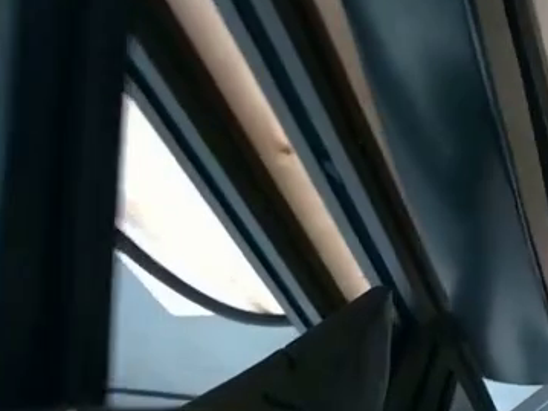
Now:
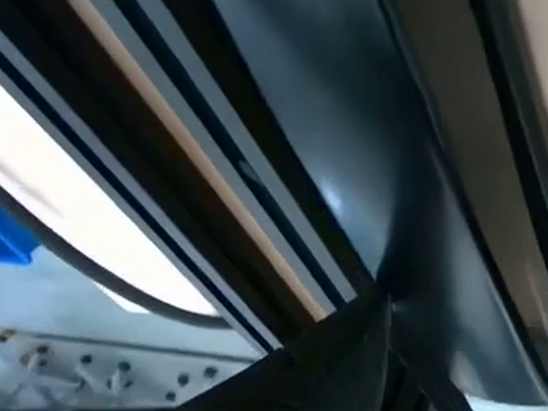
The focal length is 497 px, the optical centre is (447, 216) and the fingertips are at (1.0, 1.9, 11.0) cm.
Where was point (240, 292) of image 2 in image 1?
[301, 283]
